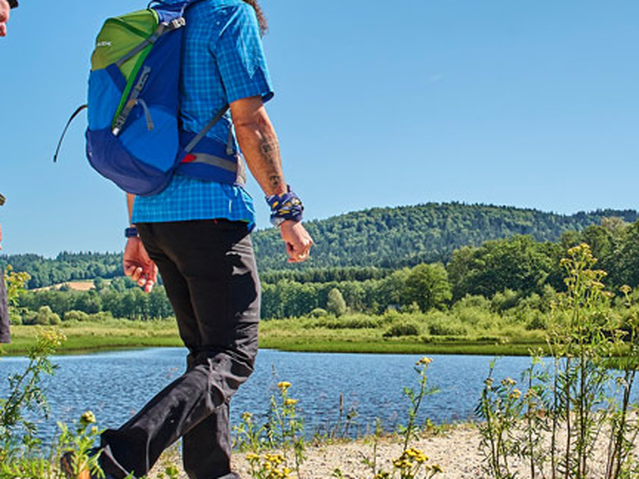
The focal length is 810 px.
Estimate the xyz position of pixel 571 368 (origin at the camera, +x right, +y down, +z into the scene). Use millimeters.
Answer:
(989, 508, 3048)

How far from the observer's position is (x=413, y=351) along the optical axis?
124 feet

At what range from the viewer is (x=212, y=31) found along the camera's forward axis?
11.8 feet

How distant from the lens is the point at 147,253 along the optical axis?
391 centimetres

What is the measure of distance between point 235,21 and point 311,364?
21.0 m

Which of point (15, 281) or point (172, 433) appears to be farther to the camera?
point (15, 281)

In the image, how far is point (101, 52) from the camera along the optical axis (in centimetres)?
377

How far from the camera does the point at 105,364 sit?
22.8m

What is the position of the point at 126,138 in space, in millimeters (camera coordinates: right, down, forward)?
(-749, -418, 3573)

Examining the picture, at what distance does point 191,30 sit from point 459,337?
44011 millimetres

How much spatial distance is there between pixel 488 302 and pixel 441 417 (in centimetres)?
5405

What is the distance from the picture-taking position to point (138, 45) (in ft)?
12.0

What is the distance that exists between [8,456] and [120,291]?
169 ft

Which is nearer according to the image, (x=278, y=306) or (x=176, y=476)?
(x=176, y=476)

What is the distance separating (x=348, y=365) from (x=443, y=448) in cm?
1785

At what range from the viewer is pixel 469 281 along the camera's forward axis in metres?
76.4

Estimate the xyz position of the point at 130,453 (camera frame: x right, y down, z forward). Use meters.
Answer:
(-0.62, 0.75, 3.07)

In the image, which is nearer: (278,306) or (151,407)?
(151,407)

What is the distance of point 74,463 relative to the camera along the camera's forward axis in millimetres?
1773

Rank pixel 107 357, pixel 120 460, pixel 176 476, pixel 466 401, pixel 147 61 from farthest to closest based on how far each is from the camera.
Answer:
pixel 107 357
pixel 466 401
pixel 147 61
pixel 120 460
pixel 176 476

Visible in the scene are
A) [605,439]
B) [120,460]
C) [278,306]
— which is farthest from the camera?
[278,306]

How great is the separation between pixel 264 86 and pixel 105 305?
2087 inches

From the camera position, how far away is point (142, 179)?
356 centimetres
